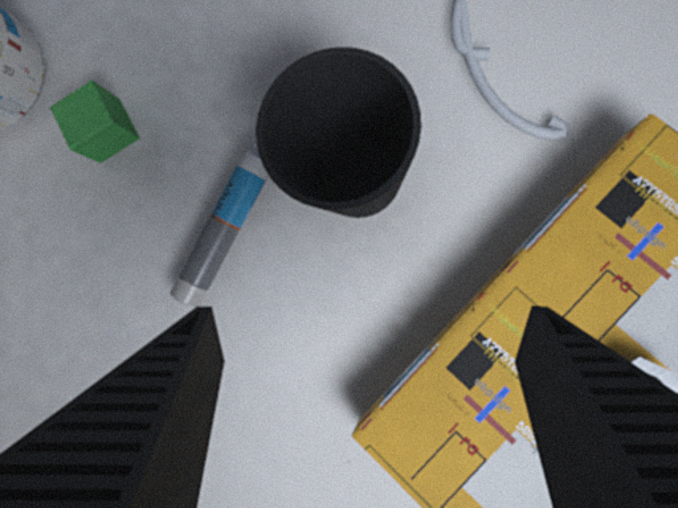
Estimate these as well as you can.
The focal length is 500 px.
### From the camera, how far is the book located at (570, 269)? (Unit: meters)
In this image, the depth of the book located at (570, 269) is roughly 0.224m.

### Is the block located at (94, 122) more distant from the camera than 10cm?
yes

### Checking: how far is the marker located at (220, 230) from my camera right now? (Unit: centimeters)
From where the picture was taken, the marker located at (220, 230) is about 26.5cm away.

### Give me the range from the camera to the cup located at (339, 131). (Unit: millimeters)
The camera is separated from the cup located at (339, 131) by 262mm.

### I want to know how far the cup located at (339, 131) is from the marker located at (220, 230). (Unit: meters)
The distance separating the cup located at (339, 131) and the marker located at (220, 230) is roughly 0.081m.

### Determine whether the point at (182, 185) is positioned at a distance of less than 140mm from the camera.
no

